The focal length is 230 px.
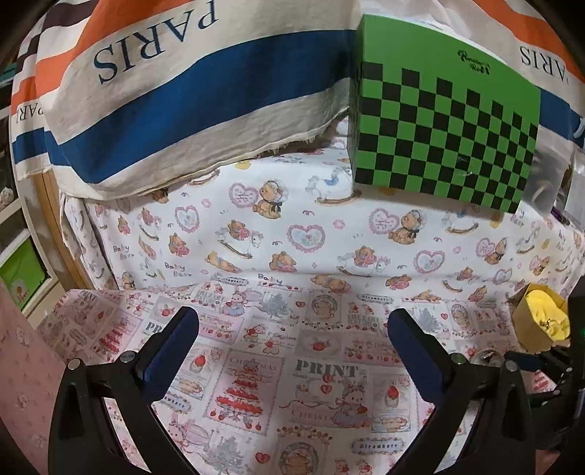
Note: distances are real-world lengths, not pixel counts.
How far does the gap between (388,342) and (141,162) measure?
0.301 meters

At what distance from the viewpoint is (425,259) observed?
204 mm

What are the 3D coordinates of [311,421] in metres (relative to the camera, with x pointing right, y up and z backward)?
(0.016, -0.136, -0.131)

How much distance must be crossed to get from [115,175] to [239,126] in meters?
0.144

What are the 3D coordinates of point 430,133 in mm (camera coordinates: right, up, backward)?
(99, 79, -123)

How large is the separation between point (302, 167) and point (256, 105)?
70 mm

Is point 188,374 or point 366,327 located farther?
point 366,327

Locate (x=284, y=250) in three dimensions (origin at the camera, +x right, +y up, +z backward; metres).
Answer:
(-0.007, -0.007, -0.231)

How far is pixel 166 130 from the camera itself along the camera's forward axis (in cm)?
15.9

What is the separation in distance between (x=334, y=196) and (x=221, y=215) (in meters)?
0.114

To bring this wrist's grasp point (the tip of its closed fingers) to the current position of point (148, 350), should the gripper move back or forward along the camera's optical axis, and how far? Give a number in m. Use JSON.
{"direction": "back", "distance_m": 0.063}

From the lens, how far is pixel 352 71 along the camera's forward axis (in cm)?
15.8

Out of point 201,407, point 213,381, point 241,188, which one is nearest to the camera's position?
point 201,407

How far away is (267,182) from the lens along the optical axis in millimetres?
198

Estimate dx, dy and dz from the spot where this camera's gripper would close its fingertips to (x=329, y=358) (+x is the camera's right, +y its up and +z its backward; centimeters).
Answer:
(3.4, -6.8, -5.0)

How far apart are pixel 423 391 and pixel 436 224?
16.7cm

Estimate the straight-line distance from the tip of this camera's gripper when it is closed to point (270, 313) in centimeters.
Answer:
10.9

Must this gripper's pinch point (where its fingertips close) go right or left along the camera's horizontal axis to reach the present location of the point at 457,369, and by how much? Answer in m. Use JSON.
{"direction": "right", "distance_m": 0.060}

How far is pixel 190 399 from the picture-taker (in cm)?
14.4

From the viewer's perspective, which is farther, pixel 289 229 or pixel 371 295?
pixel 371 295

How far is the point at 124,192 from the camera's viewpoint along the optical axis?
0.655 feet

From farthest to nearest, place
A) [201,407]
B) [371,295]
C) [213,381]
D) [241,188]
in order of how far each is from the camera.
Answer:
[371,295]
[241,188]
[213,381]
[201,407]

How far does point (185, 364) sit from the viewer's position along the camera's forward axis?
174 mm

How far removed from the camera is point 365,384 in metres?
0.156

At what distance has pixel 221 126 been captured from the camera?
0.556ft

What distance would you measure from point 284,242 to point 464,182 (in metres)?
0.178

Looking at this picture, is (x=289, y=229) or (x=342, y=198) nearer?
(x=342, y=198)
